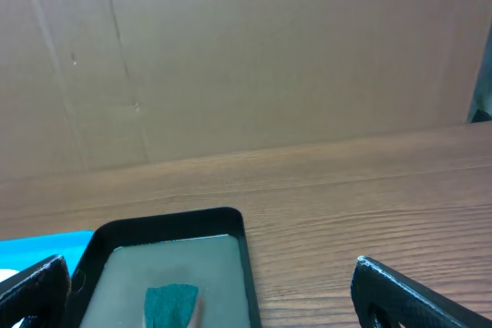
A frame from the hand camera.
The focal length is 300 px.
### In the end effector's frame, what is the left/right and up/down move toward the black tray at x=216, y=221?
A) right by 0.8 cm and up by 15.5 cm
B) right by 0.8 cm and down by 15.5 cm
B)

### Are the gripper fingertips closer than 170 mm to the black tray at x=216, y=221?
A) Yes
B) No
B)

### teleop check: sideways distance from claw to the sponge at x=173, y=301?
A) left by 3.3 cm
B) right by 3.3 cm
A)

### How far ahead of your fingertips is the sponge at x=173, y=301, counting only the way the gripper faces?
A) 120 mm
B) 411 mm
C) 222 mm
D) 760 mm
A)

